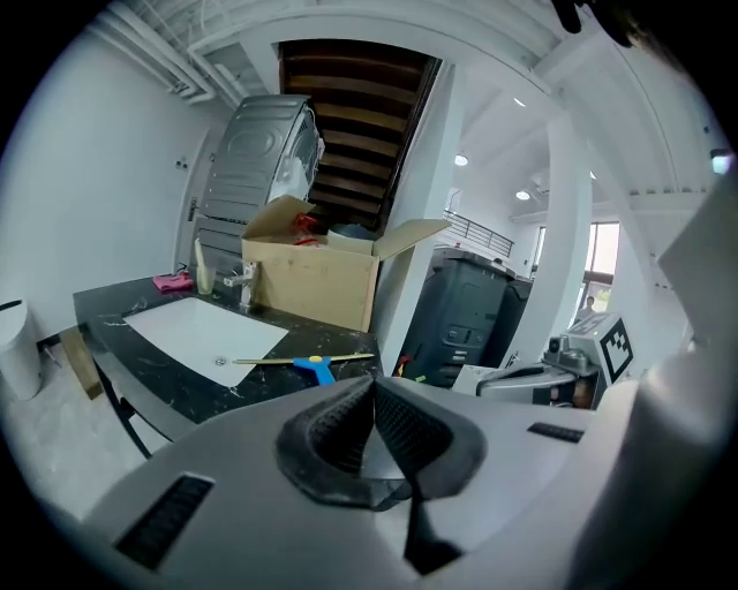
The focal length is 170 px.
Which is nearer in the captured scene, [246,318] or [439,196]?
[246,318]

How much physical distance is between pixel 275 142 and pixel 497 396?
1256mm

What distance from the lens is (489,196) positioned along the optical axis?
16.372 ft

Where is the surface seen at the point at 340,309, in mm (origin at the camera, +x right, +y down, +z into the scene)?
(-103, 60, 614)

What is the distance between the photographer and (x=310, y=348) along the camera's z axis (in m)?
0.442

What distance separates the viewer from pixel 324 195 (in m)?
2.116

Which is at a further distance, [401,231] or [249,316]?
[401,231]

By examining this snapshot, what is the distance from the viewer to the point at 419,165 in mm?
1167

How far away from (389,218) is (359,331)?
82.15 inches

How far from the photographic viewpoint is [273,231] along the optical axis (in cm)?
76.4

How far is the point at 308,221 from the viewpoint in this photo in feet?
3.036

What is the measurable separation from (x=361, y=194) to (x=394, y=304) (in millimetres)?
1745

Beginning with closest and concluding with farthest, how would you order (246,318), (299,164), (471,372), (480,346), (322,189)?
(246,318) < (471,372) < (299,164) < (480,346) < (322,189)

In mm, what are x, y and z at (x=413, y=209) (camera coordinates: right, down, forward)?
(281, -537, 1035)

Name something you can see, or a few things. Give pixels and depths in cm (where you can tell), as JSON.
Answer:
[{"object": "black desk", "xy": [110, 317]}, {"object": "squeegee", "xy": [309, 365], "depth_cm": 33.9}, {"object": "white basin", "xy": [209, 328], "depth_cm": 36.4}, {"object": "open cardboard box", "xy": [313, 287], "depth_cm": 58.7}]

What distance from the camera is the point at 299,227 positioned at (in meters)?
0.923

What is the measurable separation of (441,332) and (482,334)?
1.049ft

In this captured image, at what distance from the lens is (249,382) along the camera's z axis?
264 mm
